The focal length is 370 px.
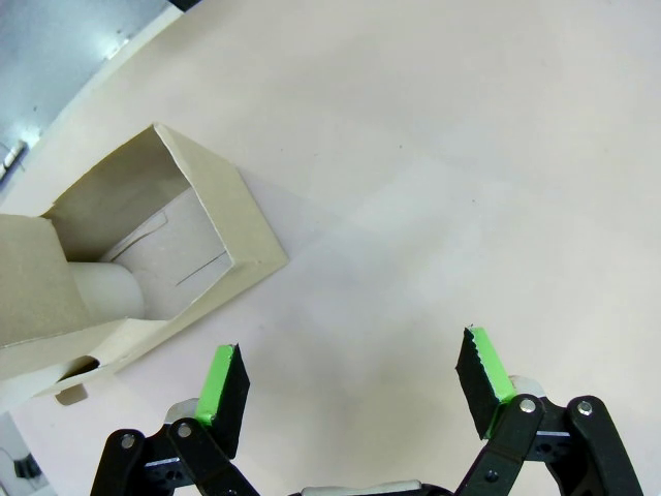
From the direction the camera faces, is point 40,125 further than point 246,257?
Yes

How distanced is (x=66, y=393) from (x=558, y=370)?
0.41m

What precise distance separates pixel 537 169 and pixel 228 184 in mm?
202

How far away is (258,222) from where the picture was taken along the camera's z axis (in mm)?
228

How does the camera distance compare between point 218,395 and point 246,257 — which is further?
point 246,257

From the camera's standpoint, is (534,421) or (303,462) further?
(303,462)

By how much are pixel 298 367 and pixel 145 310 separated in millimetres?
126

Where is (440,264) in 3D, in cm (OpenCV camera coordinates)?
(7.0, 0.7, 23.2)

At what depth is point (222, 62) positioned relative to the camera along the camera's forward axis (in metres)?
0.26

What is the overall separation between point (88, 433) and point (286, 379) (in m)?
0.21

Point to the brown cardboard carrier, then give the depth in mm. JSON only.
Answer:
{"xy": [156, 259], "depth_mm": 261}

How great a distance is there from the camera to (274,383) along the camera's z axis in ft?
0.80

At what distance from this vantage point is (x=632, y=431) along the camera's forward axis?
201 millimetres

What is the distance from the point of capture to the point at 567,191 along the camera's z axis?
0.723 ft

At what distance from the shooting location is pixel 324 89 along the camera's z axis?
24.9 cm

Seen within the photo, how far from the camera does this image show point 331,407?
23.7cm

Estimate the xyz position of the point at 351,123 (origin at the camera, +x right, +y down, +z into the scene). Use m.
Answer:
(0.015, -0.089, 0.245)

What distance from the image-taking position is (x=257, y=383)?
245 millimetres
